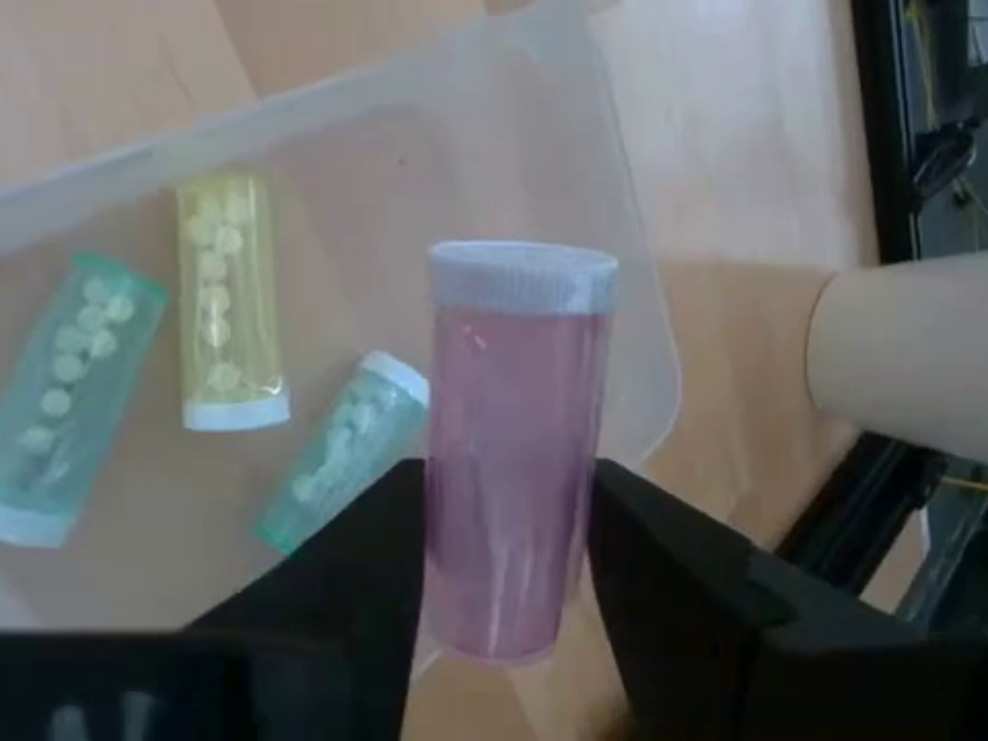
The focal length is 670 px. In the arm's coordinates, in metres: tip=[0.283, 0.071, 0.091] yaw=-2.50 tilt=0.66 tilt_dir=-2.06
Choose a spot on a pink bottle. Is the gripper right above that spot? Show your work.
Pink bottle: at (513, 445)
Spot straight below the gripper: (288, 406)
Gap right in the picture ≈ -0.013 m (measured in the arm's xy plane; from this camera angle, the point appears right of the landing spot)
Gap up in the picture ≈ 0.011 m (measured in the arm's xy plane; from this camera angle, the point appears below the landing spot)
Picture right, in the arm's axes = (cos(yaw), sin(yaw)) = (cos(-2.50), sin(-2.50)) = (-0.801, -0.598)
Picture up, in the arm's axes = (-sin(yaw), cos(yaw)) = (0.598, -0.801)
Move = gap right · picture right + gap up · picture up = -0.013 · (-0.801, -0.598) + 0.011 · (0.598, -0.801) = (0.017, -0.001) m
Target = tip + move = (0.283, 0.071) + (0.017, -0.001) = (0.300, 0.070) m
Length of the move = √(0.017² + (-0.001)²) = 0.017 m
Lined up (within 0.02 m)? 0.017 < 0.02, so yes
